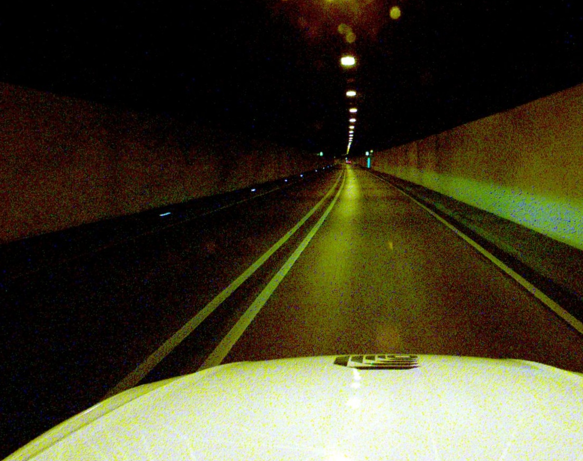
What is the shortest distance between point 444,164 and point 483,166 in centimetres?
664

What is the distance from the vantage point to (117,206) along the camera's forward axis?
1360 centimetres

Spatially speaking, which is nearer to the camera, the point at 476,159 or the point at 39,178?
the point at 39,178

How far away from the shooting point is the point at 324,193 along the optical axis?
24541mm

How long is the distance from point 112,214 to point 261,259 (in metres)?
6.40

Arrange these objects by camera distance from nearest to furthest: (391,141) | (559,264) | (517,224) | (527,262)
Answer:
(559,264) → (527,262) → (517,224) → (391,141)

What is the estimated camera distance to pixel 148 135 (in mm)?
15158

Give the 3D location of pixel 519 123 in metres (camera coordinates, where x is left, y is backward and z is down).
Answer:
(-5.03, -10.43, -2.28)

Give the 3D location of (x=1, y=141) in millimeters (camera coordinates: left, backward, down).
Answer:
(4761, -9394, -1540)

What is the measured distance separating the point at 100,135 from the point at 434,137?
15.5 metres

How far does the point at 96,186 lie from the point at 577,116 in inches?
405

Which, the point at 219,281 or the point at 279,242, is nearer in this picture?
the point at 219,281

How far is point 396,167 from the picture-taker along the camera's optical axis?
44058 mm

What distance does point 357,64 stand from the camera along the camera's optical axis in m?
17.5

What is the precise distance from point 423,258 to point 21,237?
7.15m

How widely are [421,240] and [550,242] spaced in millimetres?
2331

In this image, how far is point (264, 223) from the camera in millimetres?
13165

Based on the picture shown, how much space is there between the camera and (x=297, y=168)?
5370cm

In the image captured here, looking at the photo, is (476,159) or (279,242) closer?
(279,242)

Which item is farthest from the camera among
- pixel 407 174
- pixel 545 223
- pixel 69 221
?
pixel 407 174

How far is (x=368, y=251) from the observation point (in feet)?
28.2

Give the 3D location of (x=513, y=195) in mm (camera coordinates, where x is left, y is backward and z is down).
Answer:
(-5091, -11038, -754)

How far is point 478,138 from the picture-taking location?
567 inches
